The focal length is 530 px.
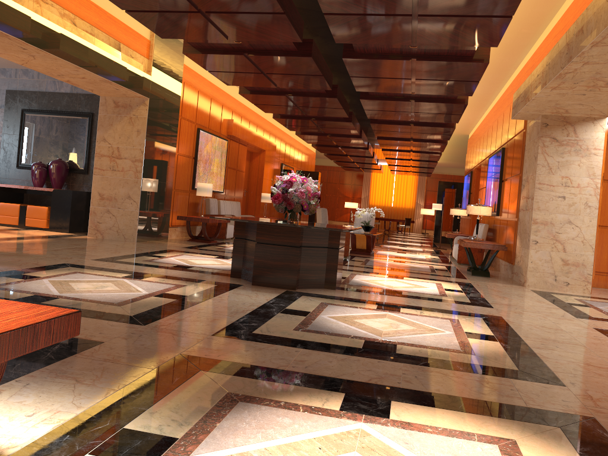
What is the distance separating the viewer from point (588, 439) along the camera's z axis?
95.1 inches

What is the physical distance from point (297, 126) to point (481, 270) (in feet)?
24.9

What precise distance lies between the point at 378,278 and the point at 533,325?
284 centimetres

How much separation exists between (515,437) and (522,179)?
25.3ft

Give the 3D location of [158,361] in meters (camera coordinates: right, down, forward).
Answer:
(-0.82, 0.88, 2.97)

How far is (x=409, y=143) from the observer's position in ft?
55.1

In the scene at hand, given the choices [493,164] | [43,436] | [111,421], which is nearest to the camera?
[43,436]

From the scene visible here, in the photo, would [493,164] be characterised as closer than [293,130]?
Yes

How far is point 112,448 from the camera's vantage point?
1.93m

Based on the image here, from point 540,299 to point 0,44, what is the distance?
7.96 meters

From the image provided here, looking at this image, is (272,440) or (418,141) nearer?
(272,440)

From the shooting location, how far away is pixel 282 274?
5959 millimetres

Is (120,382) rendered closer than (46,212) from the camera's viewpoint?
Yes

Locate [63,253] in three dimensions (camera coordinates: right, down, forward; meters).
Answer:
(-3.35, 0.65, 7.33)

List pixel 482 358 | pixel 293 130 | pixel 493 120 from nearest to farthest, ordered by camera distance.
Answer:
pixel 482 358 < pixel 493 120 < pixel 293 130

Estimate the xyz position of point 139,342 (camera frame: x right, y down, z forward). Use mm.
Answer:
(-1043, 856, 3329)

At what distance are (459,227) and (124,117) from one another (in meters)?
13.4

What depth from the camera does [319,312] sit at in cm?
483

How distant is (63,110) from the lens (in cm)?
1150

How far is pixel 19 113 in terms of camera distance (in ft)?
38.5

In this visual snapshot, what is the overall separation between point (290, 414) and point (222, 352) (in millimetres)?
989

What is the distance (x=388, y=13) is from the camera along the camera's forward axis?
621 centimetres

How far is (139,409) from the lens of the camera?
2.29 m
